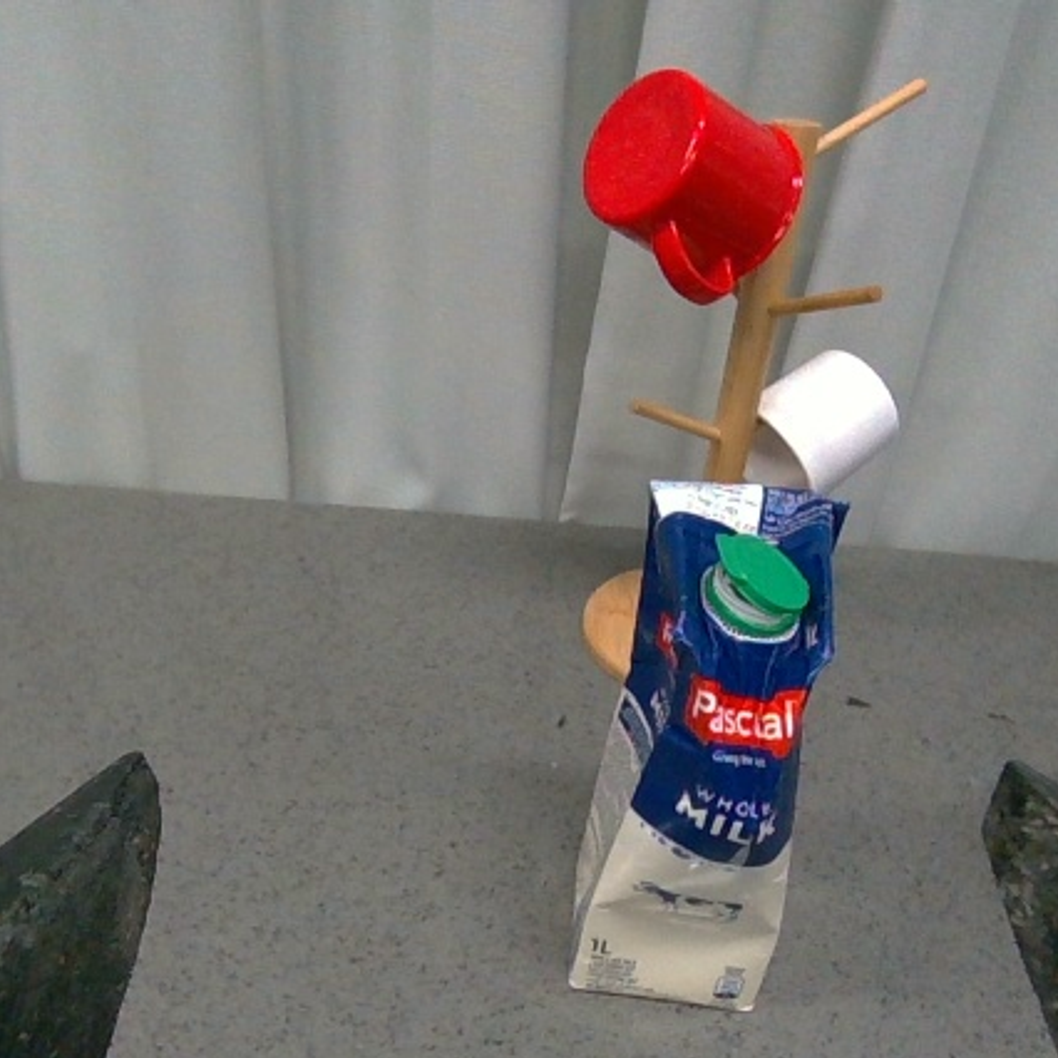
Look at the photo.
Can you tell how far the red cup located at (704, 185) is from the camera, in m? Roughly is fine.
0.40m.
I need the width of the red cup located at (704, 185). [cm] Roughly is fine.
9cm.
